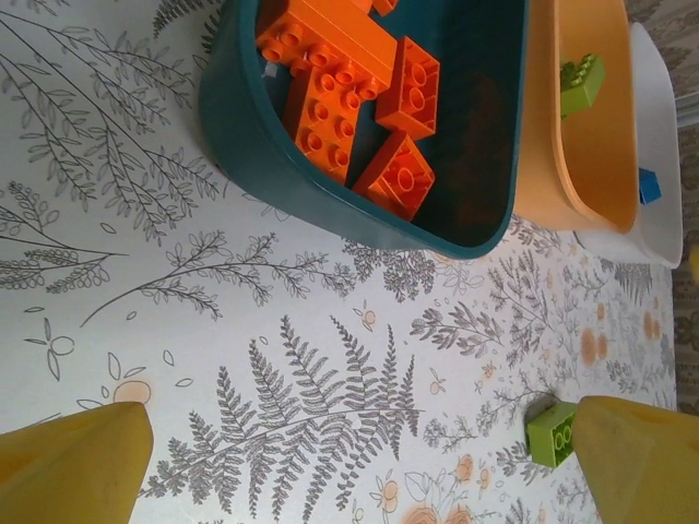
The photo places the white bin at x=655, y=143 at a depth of 49 centimeters.
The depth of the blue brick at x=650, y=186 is 45 centimeters.
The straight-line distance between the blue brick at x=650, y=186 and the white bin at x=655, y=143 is 8 centimeters.
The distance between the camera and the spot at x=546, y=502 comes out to 36 centimeters.
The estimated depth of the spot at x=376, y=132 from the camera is 25 centimeters.
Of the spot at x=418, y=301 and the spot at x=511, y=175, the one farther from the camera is the spot at x=418, y=301.
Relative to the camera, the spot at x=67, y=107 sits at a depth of 15 centimeters.
